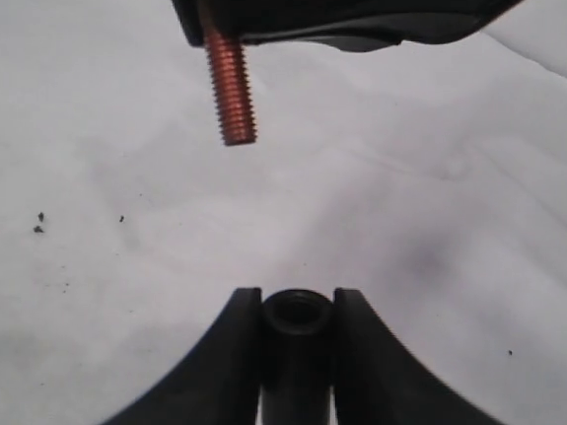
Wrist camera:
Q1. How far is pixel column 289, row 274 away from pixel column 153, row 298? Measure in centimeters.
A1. Roughly 7.2 centimeters

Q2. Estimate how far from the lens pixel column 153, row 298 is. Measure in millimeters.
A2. Roughly 234 millimeters

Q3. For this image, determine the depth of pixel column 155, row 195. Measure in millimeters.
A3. Roughly 276 millimeters

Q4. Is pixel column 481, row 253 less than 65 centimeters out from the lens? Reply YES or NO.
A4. YES

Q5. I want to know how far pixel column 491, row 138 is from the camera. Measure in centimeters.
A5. Roughly 42.7 centimeters

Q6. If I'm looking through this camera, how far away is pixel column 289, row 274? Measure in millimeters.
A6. Roughly 266 millimeters

